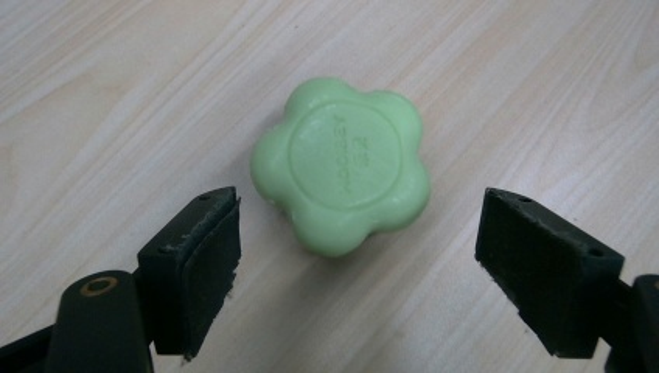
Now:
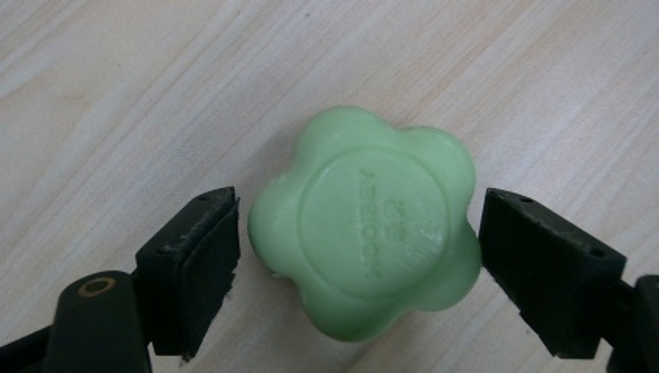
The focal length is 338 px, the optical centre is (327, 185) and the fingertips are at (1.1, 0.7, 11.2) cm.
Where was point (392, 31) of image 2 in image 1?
[362, 37]
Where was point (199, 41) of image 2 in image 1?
[212, 45]
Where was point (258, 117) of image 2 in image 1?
[258, 101]
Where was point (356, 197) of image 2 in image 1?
[331, 136]
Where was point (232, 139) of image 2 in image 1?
[237, 117]
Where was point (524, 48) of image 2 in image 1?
[464, 49]
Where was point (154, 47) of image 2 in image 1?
[177, 50]
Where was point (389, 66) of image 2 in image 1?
[360, 62]
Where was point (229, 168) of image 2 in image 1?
[234, 140]
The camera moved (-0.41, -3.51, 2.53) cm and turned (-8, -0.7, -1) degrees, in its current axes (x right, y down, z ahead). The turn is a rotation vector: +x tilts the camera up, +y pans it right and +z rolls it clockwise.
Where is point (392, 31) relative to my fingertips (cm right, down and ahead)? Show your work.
Same point in image 1: (362, 37)
Lens distortion: small
Without the rotation = (362, 37) rotated by (8, 0.7, 1) degrees = (372, -23)
Disparity in y = -23 - 31 = -54 px
Pixels from centre = -23 - 185 = -208 px
Depth = (focal length · move down - pixels from centre · move ahead) / disparity = (338 · (-3.51) - (-208) · 2.53) / (-54) = (-1186.38 - (-526.24)) / (-54) = -660.14 / (-54) = 12.2 cm
Right of the camera = (x - centre x) · depth / focal length = (392 - 327) · 12.2 / 338 = 2.3 cm
Down from the camera = (y - centre y) · depth / focal length = (31 - 185) · 12.2 / 338 = -5.6 cm
From the fingertips = (right, down, depth) - fingertips = (2.3, -5.6, 12.2) - (1.1, 0.7, 11.2) = (1.2, -6.3, 1.0) cm
Would closing now pinch that exact spot? no
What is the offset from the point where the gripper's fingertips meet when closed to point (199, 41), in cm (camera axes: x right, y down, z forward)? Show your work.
Same point in image 1: (212, 45)
Lens distortion: small
Without the rotation = (212, 45) rotated by (8, 0.7, 1) degrees = (212, -16)
Disparity in y = -16 - 41 = -57 px
Pixels from centre = -16 - 185 = -201 px
Depth = (focal length · move down - pixels from centre · move ahead) / disparity = (338 · (-3.51) - (-201) · 2.53) / (-57) = (-1186.38 - (-508.53)) / (-57) = -677.85 / (-57) = 11.9 cm
Right of the camera = (x - centre x) · depth / focal length = (199 - 327) · 11.9 / 338 = -4.5 cm
Down from the camera = (y - centre y) · depth / focal length = (41 - 185) · 11.9 / 338 = -5.1 cm
From the fingertips = (right, down, depth) - fingertips = (-4.5, -5.1, 11.9) - (1.1, 0.7, 11.2) = (-5.6, -5.8, 0.7) cm
Would closing now pinch that exact spot? no
